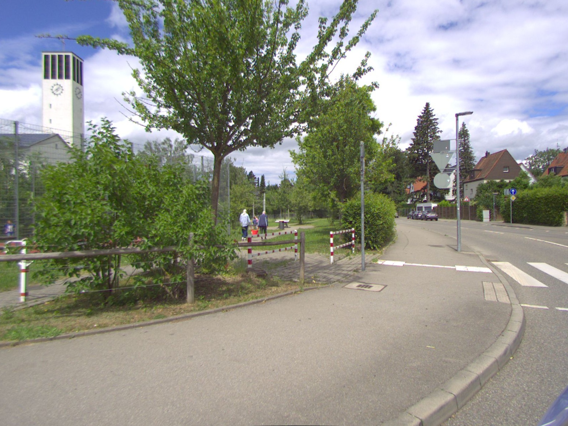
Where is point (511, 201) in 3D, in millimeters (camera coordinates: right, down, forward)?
(23596, -1106, 35672)

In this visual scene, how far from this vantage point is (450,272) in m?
8.70

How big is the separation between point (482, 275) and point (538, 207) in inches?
1149

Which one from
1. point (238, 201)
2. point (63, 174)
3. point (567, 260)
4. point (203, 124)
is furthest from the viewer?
point (238, 201)

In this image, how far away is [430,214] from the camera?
52.3m

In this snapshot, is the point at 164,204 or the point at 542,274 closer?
the point at 164,204

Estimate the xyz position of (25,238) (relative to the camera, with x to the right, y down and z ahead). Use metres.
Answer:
(-3.93, 0.37, 5.53)

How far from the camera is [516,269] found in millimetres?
9220

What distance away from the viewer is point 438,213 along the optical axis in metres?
61.6

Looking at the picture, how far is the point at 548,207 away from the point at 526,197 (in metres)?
3.58

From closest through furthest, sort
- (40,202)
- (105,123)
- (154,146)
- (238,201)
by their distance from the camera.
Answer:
(40,202), (105,123), (154,146), (238,201)

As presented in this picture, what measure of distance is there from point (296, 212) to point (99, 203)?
40.1m

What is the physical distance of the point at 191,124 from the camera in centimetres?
755

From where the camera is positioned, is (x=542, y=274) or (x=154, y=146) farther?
(x=154, y=146)

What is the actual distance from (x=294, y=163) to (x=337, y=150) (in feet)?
7.79

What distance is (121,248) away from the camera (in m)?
5.42

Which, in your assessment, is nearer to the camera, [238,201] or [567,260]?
[567,260]

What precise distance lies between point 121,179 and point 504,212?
133 feet

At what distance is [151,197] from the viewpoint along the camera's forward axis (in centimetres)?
532

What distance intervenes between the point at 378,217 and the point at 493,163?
5960 centimetres

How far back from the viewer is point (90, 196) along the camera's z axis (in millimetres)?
4915

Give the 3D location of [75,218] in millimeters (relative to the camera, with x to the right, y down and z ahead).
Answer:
(-2596, 70, 4498)

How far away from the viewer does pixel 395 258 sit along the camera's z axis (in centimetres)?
1118
